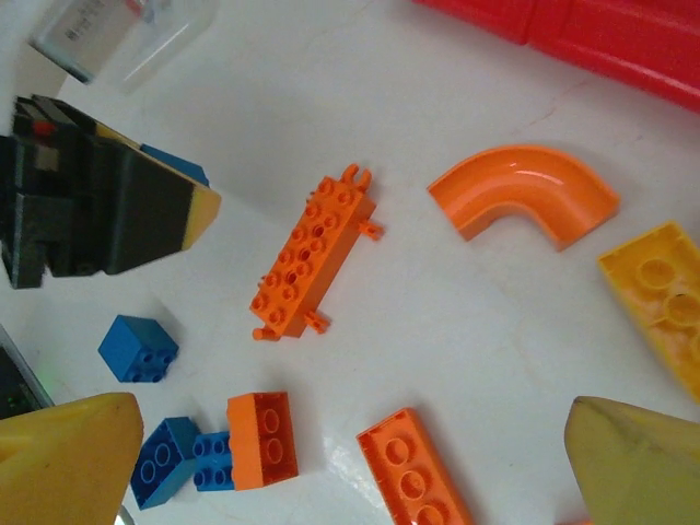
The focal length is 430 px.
[request] Suppose the picture is shown in a mirror. Does the orange arch then appear on the right?
[reply] No.
[request] An arm moving in from the image's right side grabs the first object it reaches horizontally. Which is it, the orange brick at pixel (260, 442) or the orange arch?
[reply] The orange arch.
[request] Which answer, right or left, is the true side of the gripper where the orange brick at pixel (260, 442) sits in the camera view?
[reply] Left.
[request] With a gradient filter shading the lower part of the frame, which of the blue lego at pixel (137, 349) or the orange brick at pixel (260, 442) receives heavier shading?
[reply] The orange brick.
